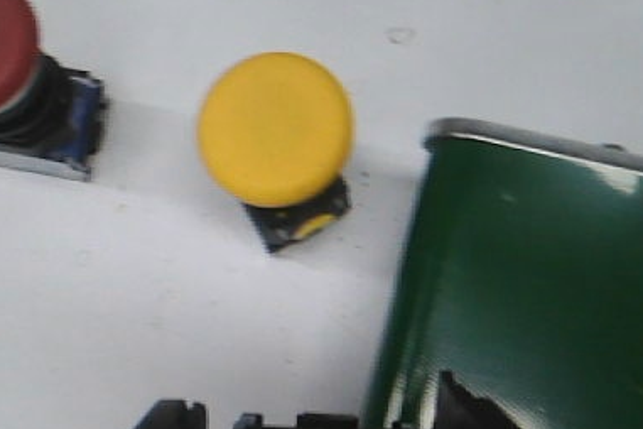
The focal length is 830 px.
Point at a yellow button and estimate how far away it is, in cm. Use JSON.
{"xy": [275, 117], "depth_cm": 19.9}
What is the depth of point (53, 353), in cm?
26.7
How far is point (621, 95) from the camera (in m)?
0.28
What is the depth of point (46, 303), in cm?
26.9
